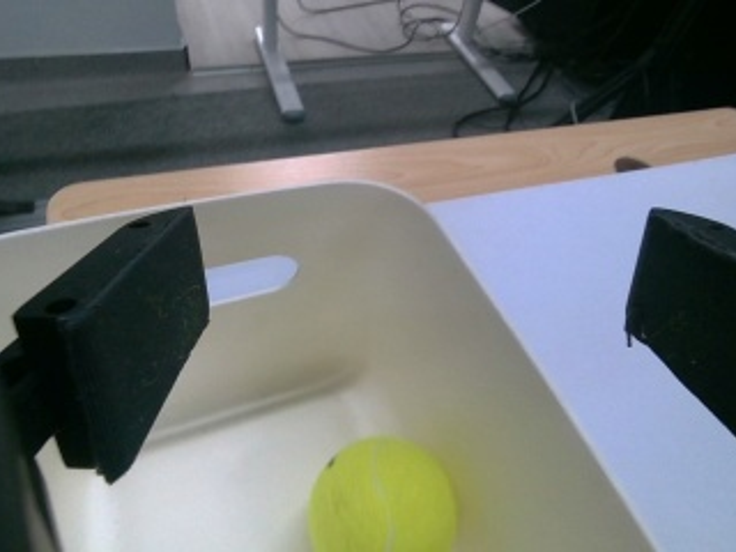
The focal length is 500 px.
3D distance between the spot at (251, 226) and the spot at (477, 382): 0.11 m
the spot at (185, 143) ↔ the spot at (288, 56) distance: 0.61 m
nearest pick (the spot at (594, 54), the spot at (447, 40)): the spot at (594, 54)
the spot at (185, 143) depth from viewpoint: 1.43 m
